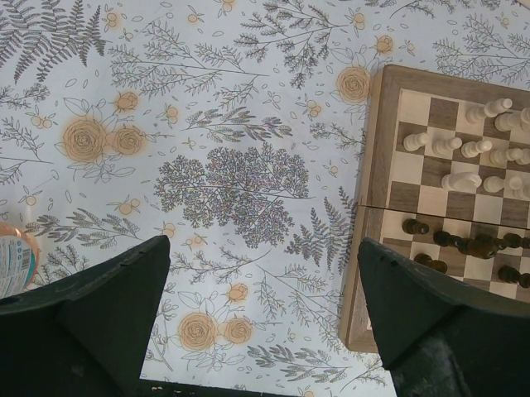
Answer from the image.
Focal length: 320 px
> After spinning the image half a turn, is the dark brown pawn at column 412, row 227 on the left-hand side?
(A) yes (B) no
A
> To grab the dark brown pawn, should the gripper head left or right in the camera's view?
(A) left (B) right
B
